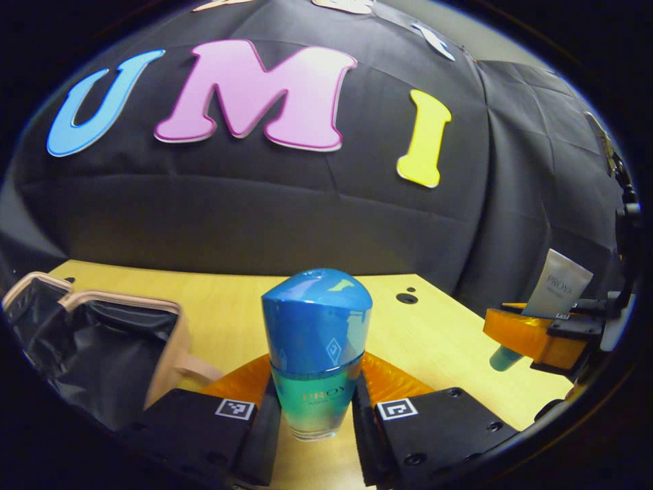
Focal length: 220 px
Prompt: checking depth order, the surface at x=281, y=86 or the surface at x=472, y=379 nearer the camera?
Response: surface at x=472, y=379

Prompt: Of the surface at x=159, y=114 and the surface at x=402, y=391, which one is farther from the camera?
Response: surface at x=159, y=114

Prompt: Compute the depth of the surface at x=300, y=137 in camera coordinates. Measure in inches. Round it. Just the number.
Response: 14

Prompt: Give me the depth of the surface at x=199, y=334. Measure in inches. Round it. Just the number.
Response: 11

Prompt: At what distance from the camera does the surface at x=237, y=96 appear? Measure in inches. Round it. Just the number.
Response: 11

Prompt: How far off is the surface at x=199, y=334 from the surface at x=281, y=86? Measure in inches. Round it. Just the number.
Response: 20

